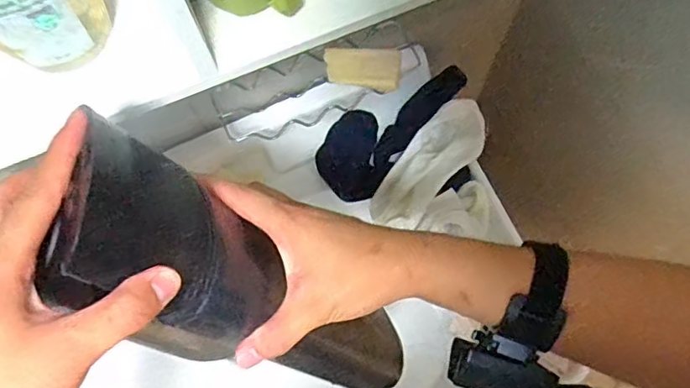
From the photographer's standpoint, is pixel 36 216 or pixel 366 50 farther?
pixel 366 50

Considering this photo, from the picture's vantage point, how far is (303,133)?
0.746 m

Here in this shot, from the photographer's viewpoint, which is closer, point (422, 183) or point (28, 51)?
point (28, 51)

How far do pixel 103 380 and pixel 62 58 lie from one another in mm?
522

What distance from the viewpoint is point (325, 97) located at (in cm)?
73.9

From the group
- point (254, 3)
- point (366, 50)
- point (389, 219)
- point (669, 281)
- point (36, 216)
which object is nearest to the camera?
point (36, 216)

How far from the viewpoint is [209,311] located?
1.149 feet

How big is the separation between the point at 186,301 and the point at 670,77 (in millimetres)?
519

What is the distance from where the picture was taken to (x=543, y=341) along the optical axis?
356 mm

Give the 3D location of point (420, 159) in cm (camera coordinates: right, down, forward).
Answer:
(9.3, -4.2, 69.1)

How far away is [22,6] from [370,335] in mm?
355

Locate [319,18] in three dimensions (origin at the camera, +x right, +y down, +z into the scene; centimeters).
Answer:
(-2.0, -13.7, 43.4)

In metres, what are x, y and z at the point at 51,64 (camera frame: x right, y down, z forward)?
(-0.212, -0.094, 0.402)

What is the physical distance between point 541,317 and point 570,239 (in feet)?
1.621

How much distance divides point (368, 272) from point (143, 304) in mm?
142

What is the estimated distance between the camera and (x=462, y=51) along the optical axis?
83.5 cm

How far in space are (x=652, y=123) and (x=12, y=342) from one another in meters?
0.629

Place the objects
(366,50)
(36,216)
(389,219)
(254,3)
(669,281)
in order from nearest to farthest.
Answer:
(36,216) < (669,281) < (254,3) < (366,50) < (389,219)

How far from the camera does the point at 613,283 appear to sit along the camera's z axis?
37.1 cm

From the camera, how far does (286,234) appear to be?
0.370 m

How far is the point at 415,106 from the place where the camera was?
2.455 ft

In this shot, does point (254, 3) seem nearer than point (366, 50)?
Yes

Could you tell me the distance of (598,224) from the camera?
2.463 ft
